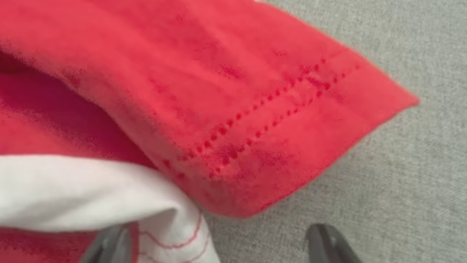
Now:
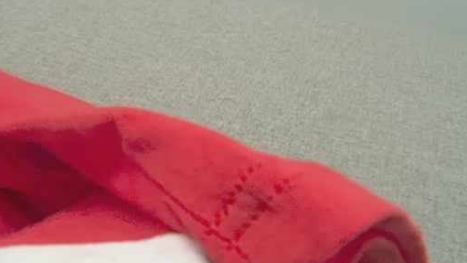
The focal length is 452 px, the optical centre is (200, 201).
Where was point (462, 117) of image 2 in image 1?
out of view
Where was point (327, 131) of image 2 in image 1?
out of view
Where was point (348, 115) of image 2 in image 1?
out of view
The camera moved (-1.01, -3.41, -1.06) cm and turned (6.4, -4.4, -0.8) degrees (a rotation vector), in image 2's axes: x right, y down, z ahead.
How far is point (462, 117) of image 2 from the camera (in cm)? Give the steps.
Same point in image 1: out of view, so can't triangulate
Estimated depth ≈ 24.0 cm
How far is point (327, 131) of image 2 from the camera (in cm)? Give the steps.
Same point in image 1: out of view, so can't triangulate
Estimated depth ≈ 22.1 cm
